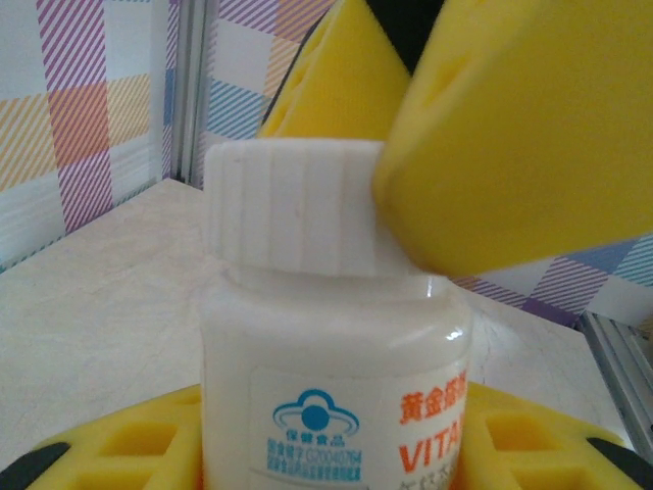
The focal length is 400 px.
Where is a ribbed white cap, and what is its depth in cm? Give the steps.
Position in the image: (297, 214)
Edges: (315, 275), (317, 139)
Apparent span = sqrt((317 - 315)**2 + (275 - 139)**2) = 136 px
Physical span ~ 1.6 cm
Depth = focal length * physical span / apparent span = 400 * 1.6 / 136 = 4.7 cm
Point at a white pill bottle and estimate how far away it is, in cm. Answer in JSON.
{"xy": [327, 369], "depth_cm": 4.9}
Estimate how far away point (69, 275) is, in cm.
43.8
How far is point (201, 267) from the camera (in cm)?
50.4
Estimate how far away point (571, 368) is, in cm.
52.8
